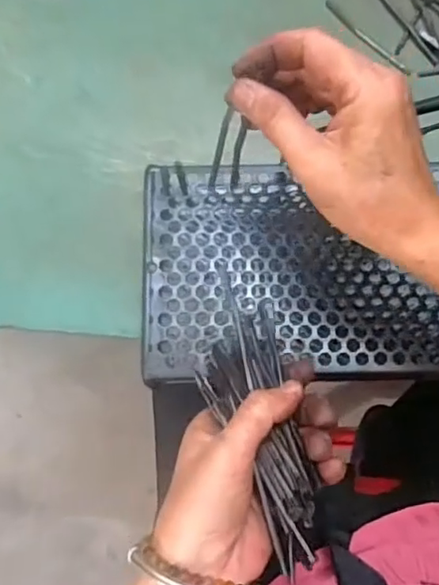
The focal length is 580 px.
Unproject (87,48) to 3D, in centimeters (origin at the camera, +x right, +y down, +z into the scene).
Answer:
(-11.3, -21.0, 51.4)

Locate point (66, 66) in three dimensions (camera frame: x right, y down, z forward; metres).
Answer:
(-0.130, -0.192, 0.511)

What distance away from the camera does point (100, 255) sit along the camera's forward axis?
1.575 feet

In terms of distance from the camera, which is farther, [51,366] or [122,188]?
[51,366]

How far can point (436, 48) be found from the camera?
0.486 meters

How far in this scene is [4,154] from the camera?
0.496 m

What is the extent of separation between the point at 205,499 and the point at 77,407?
2.906 ft

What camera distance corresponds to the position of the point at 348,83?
26.1 cm

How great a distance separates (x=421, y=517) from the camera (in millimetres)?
430

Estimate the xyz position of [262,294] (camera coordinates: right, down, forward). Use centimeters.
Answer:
(2.8, 0.2, 36.6)

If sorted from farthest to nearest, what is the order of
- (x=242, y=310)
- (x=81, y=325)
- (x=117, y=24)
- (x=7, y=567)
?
1. (x=7, y=567)
2. (x=117, y=24)
3. (x=81, y=325)
4. (x=242, y=310)

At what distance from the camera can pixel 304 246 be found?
1.231ft

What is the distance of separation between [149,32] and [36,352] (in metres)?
0.731

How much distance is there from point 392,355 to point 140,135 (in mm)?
281

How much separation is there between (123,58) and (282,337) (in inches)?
11.83

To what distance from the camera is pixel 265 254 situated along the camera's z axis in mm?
374

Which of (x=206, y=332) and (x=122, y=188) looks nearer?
(x=206, y=332)

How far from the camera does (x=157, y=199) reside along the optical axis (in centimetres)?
38.7

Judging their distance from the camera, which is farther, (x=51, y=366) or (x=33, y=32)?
(x=51, y=366)

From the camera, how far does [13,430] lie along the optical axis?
1.082 metres

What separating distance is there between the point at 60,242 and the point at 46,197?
40 mm

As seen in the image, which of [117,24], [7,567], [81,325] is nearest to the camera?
[81,325]

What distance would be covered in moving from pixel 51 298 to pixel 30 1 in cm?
26.1
